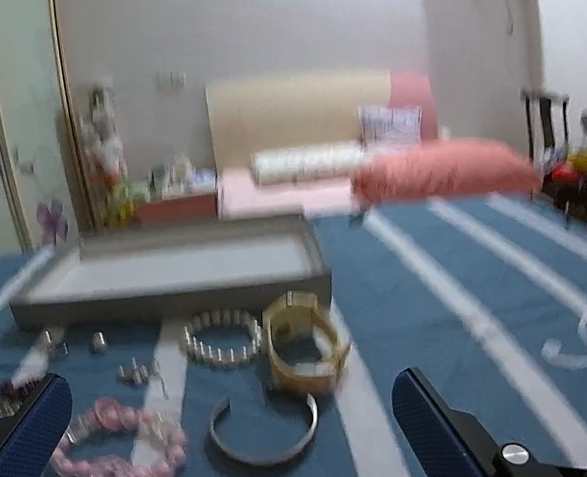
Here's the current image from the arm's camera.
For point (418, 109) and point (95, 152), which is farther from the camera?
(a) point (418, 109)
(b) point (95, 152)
(a)
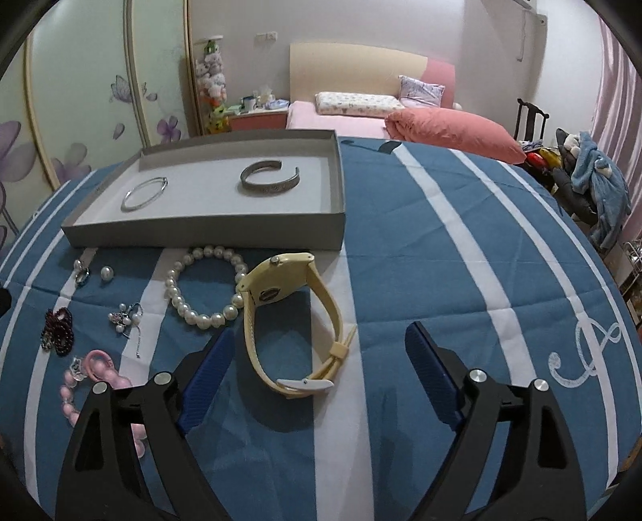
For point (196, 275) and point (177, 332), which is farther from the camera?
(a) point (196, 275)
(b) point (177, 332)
(a)
